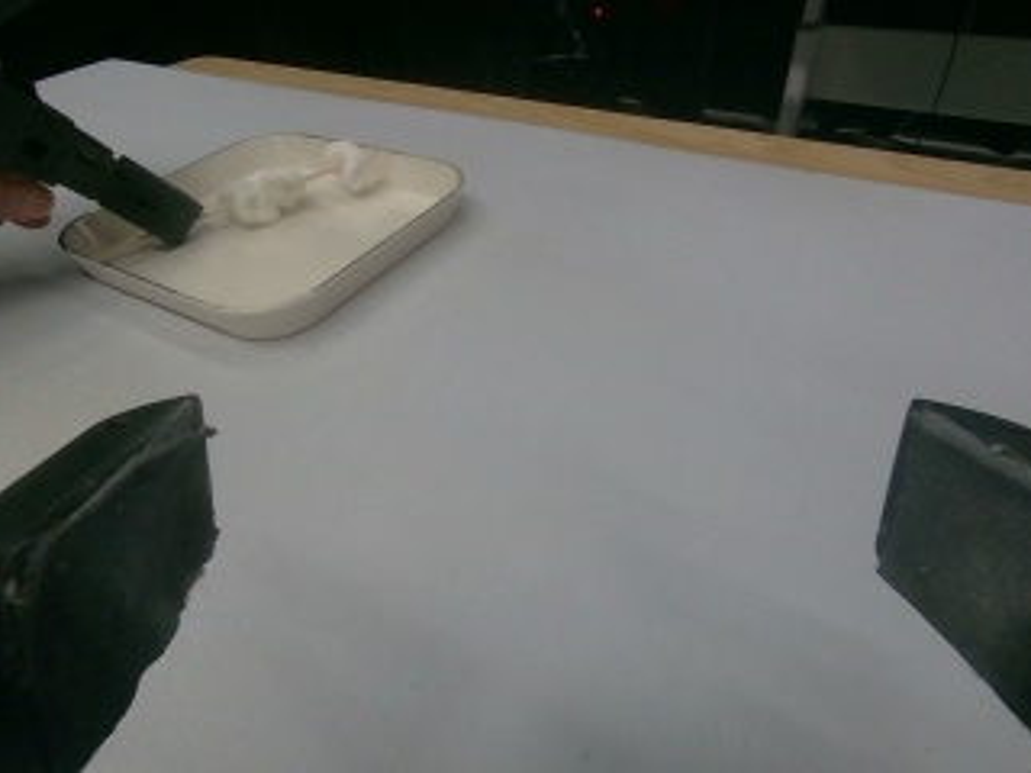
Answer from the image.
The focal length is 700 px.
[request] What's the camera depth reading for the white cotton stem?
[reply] 35.5 centimetres.
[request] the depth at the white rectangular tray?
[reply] 30.7 centimetres.
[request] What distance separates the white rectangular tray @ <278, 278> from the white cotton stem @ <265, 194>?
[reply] 7.2 centimetres.
